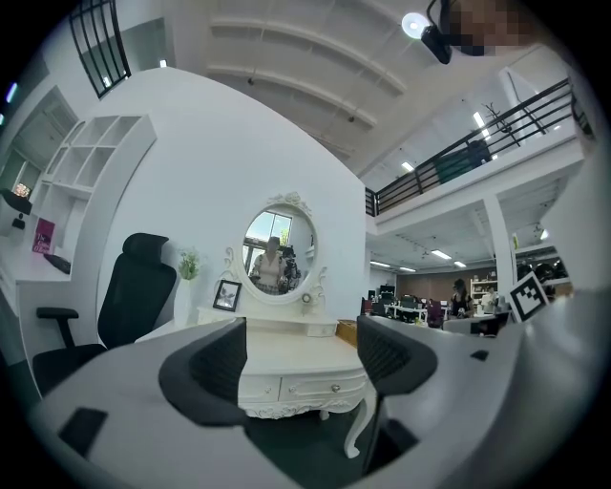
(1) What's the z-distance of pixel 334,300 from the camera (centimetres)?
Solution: 93.7
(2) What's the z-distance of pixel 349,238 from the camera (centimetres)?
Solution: 109.5
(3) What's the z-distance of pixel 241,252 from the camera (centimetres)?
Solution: 77.1
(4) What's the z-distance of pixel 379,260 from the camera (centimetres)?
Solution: 453.9
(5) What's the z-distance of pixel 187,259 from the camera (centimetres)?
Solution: 48.3
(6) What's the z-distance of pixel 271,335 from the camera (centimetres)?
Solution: 64.2
